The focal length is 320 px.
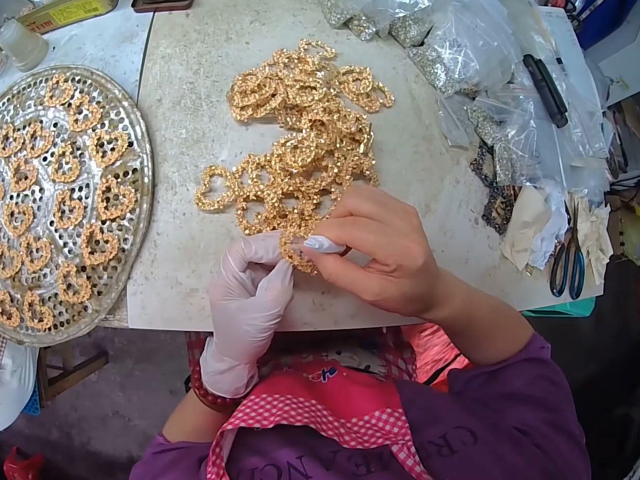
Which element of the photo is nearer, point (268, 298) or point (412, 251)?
point (412, 251)

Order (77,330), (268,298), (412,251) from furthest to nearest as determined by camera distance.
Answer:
(77,330), (268,298), (412,251)

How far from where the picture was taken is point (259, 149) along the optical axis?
0.324 metres

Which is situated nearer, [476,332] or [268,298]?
[268,298]

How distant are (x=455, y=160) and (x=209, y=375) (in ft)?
1.236

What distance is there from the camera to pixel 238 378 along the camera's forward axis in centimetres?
26.5

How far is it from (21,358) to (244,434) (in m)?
0.549

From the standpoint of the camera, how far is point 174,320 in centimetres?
29.2

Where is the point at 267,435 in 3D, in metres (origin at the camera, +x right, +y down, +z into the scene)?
(-0.041, 0.181, 0.252)

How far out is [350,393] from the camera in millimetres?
284

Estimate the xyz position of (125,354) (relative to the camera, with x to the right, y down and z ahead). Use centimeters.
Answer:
(-68.7, 41.8, 93.8)

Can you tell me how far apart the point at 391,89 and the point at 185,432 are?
1.629 feet

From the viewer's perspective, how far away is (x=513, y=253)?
1.219 feet

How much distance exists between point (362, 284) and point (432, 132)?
9.86 inches

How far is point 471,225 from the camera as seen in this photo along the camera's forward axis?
14.64 inches

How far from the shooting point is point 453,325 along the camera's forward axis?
10.71 inches

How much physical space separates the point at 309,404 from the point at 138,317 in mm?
194

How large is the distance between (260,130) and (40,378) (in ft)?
2.514

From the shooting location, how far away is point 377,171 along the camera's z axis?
34.9cm

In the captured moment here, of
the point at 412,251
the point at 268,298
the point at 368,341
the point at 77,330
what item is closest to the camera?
the point at 412,251

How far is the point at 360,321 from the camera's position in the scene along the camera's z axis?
1.113ft

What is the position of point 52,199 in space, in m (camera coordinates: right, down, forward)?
(-0.305, -0.053, 0.271)

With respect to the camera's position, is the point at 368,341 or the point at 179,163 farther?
the point at 368,341
